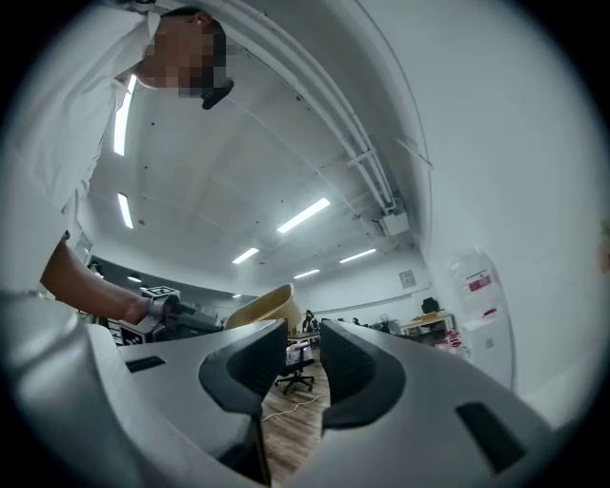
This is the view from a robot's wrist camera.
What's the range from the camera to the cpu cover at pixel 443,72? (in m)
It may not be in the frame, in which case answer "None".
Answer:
None
Which is closer to the camera if you compare the spot at pixel 374,281 and the spot at pixel 230,218?
Answer:
The spot at pixel 230,218
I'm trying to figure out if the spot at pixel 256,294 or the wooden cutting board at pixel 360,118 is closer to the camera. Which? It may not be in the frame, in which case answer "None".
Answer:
None
